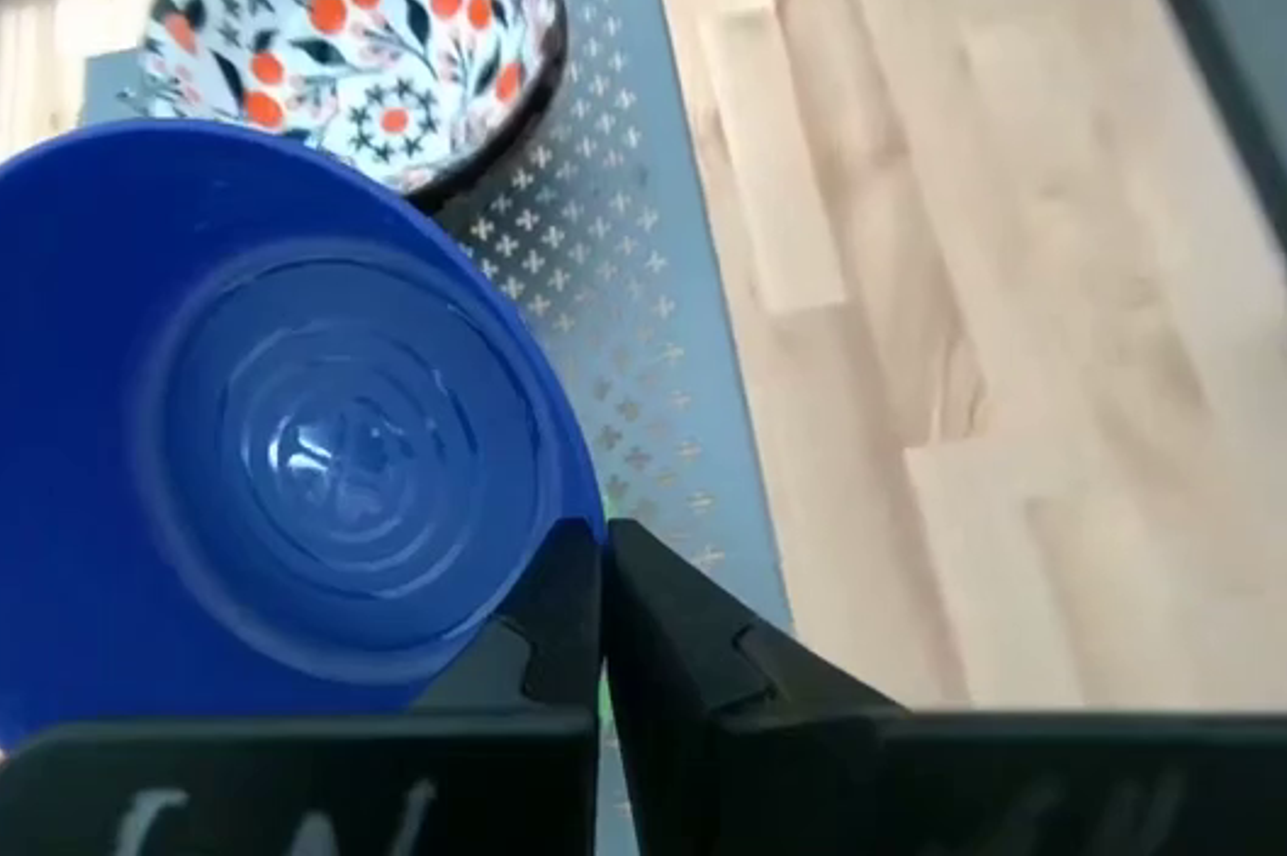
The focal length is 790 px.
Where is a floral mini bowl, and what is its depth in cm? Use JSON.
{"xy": [397, 74], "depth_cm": 26.4}
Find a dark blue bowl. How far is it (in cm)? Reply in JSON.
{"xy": [229, 455], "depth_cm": 15.5}
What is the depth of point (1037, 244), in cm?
39.9
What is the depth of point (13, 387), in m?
0.137
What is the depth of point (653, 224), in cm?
26.3
